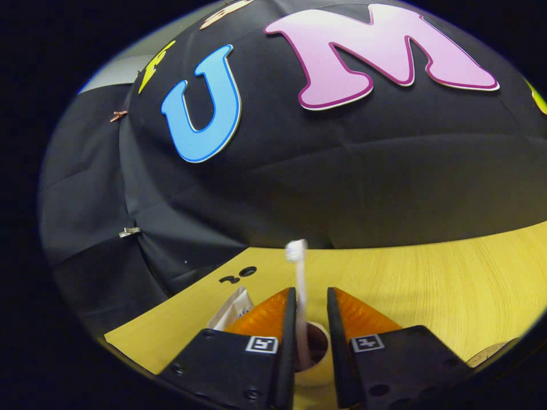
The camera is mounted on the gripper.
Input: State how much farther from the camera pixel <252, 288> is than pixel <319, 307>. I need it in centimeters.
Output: 10.5 cm
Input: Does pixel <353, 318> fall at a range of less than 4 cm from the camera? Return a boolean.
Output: false
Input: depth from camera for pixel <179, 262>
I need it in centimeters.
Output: 65.9 cm
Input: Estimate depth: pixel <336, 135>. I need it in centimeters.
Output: 25.4 cm
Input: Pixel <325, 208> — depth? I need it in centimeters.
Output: 34.1 cm
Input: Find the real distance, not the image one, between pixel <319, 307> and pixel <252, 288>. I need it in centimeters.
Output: 15.7 cm
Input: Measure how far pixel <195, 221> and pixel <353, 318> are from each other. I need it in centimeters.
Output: 60.7 cm
